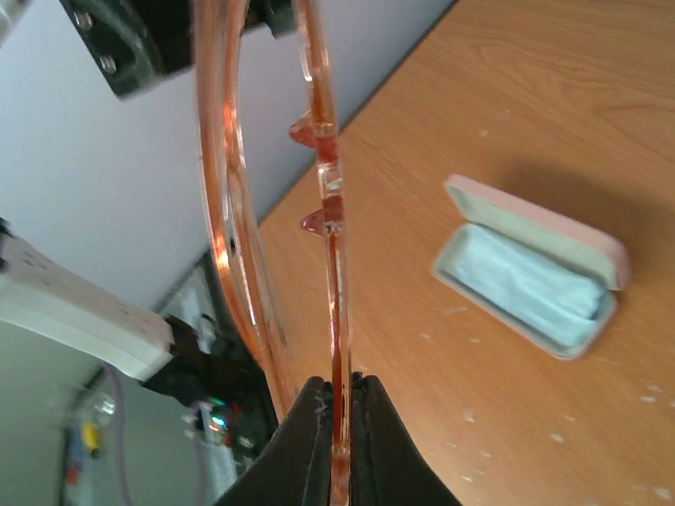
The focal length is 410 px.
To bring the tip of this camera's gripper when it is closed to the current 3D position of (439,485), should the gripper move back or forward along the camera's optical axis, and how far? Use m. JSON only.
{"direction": "back", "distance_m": 0.043}

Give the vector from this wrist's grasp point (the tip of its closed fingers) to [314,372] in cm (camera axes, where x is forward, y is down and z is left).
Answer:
(41.6, 11.8, 2.9)

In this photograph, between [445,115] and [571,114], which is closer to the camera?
[571,114]

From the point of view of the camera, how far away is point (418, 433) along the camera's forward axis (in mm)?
396

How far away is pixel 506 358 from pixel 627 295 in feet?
0.357

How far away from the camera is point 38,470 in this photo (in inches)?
43.18

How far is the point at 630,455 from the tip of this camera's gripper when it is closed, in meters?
0.304

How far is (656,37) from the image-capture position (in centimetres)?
38.6

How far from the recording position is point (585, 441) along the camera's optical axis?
1.013 feet

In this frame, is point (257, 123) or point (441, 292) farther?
point (257, 123)

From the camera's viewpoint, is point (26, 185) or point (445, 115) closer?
point (445, 115)

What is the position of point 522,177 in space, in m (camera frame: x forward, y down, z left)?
(0.424, -0.076, -0.192)

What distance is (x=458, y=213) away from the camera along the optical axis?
0.459m

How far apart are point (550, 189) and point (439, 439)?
261mm

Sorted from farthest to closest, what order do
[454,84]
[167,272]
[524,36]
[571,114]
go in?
1. [167,272]
2. [454,84]
3. [524,36]
4. [571,114]

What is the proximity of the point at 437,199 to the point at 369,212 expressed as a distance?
100mm

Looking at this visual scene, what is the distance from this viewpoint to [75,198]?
64.3 centimetres

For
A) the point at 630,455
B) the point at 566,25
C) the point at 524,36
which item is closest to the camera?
the point at 630,455

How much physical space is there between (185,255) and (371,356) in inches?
18.89

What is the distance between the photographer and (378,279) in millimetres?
499

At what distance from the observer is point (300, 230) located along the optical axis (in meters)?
0.635

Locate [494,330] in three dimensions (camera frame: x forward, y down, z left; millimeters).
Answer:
(385, 74, -147)

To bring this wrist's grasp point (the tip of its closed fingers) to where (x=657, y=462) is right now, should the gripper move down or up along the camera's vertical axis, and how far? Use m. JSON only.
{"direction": "down", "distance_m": 0.112}

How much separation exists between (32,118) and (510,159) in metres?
0.616

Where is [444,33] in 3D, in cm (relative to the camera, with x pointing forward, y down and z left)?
(58.8, -31.3, -15.4)

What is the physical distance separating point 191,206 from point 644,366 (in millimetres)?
671

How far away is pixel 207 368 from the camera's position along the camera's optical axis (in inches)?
20.27
